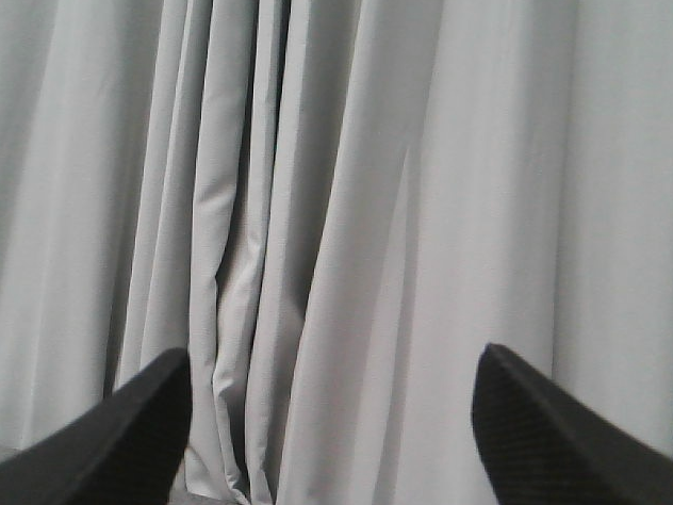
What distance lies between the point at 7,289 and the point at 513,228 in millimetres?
654

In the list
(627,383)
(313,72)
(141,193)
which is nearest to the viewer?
(627,383)

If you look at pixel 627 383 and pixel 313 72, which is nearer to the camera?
pixel 627 383

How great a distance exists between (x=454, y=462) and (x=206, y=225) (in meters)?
0.381

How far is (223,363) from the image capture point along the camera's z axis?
588mm

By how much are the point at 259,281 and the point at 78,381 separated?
267 mm

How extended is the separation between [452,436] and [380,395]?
8.8cm

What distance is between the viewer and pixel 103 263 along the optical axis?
657 mm

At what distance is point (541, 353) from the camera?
0.551m

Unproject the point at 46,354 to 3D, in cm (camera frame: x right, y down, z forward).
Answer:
(-36.0, 12.6, 66.0)

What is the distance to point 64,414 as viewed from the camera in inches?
25.86

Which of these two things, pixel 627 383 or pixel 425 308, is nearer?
pixel 627 383

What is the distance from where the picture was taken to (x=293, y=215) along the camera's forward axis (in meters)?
0.584

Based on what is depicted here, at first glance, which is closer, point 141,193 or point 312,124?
point 312,124

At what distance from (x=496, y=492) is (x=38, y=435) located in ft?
2.348

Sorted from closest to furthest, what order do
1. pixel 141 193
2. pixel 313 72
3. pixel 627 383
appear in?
pixel 627 383 → pixel 313 72 → pixel 141 193

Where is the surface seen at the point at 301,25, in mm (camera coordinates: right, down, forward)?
(-39, -256, 584)

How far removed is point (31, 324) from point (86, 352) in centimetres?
11.2

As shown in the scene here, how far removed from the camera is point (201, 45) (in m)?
0.613

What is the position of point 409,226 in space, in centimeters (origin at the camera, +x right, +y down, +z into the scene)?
(8.7, -3.1, 61.8)

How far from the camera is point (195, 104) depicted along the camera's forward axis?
0.610m

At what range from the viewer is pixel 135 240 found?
2.049 feet

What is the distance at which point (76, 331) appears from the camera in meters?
0.651
